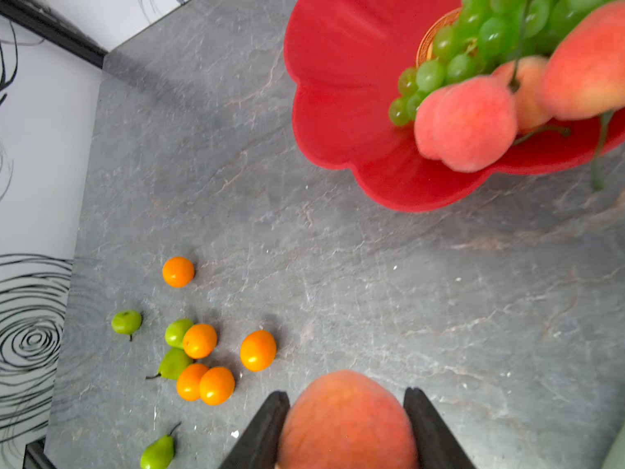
As the camera sees it, are both 'the gripper isn't right of the pink-red peach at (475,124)' and 'the pink-red peach isn't left of the gripper' true?
1: no
2: yes
Answer: 2
To set a cup down right next to the pink-red peach, which side of the image should it go on, right or left?
1: right
2: left
Answer: 1
